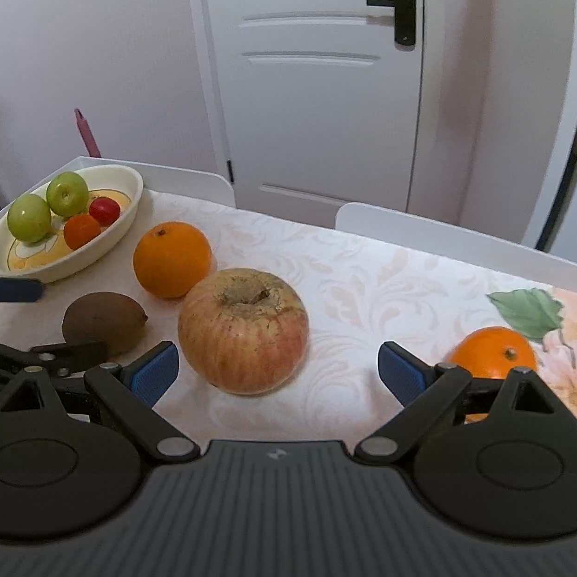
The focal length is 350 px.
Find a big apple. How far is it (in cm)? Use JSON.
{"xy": [243, 329], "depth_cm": 16.2}
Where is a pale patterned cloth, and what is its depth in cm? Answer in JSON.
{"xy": [364, 295], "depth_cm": 24.9}
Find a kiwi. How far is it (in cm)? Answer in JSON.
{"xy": [103, 321], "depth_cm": 20.6}
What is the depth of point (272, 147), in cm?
131.6
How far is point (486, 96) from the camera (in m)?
0.72
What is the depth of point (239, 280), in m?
0.19
